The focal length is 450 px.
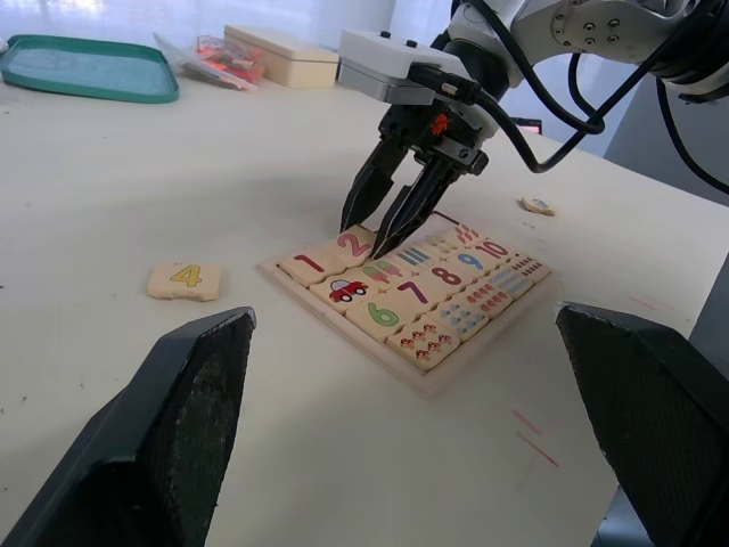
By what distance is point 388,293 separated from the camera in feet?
0.884

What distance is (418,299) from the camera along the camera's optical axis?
0.890 ft

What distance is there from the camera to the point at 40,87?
1.490 feet

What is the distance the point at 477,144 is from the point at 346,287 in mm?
118

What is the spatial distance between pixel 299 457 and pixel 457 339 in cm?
11.4

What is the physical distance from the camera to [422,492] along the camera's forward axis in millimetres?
169

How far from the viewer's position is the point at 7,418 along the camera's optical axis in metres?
0.157

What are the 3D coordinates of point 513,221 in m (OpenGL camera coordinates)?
(0.143, 0.047, -0.434)

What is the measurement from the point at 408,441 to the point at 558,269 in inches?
9.24

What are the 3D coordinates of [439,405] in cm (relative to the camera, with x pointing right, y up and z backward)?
(3.4, -6.3, -20.9)

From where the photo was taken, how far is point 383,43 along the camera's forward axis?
8.36 inches

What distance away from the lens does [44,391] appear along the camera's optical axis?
0.169 meters

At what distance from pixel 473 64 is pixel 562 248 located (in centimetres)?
19.5

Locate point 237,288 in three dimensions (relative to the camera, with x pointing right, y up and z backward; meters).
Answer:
(-0.071, -0.010, -0.250)

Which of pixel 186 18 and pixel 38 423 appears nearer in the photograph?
pixel 38 423

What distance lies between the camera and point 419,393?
0.696ft

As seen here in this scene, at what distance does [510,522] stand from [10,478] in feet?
0.563

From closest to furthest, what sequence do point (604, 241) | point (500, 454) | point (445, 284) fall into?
point (500, 454)
point (445, 284)
point (604, 241)

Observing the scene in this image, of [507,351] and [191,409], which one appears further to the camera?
[507,351]

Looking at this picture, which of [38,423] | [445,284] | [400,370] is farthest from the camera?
[445,284]

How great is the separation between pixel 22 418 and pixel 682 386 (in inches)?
7.73

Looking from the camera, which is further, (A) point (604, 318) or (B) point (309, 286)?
(B) point (309, 286)

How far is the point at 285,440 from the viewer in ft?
0.574
